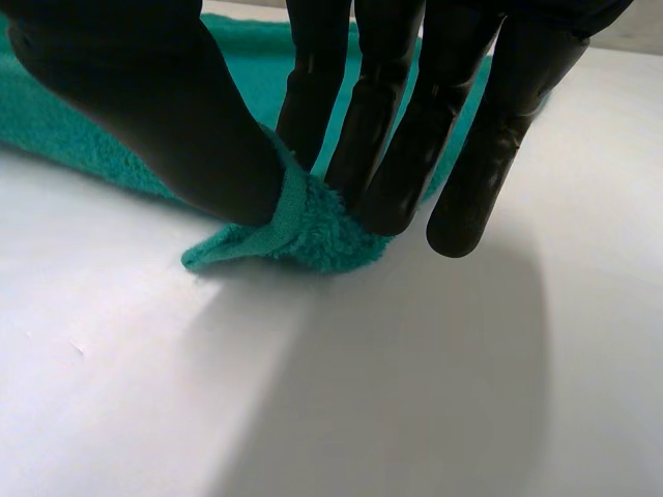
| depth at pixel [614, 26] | 53 centimetres. |
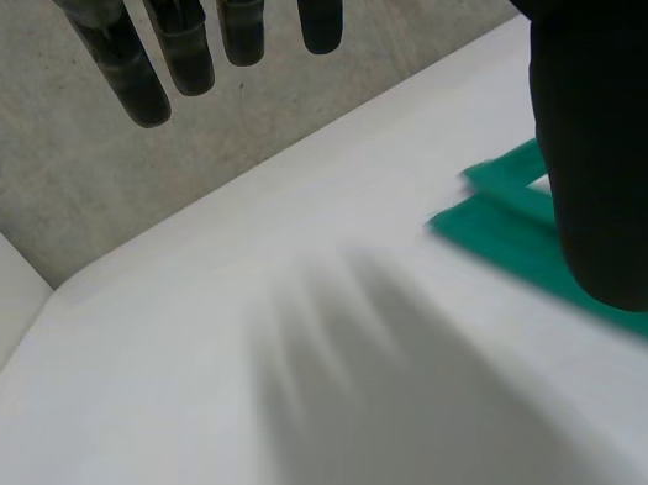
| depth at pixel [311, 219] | 41 centimetres. |
